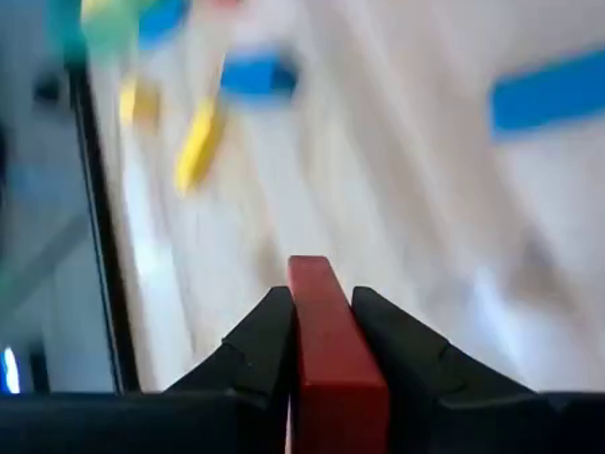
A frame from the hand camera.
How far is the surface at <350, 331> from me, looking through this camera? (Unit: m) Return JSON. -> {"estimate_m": 0.084}
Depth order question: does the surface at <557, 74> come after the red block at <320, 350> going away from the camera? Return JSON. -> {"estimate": true}
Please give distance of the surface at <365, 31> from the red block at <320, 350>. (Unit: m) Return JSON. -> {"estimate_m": 0.305}
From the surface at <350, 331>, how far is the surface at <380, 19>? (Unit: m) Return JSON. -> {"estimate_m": 0.295}
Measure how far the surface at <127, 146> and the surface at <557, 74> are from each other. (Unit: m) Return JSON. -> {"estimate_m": 0.444}
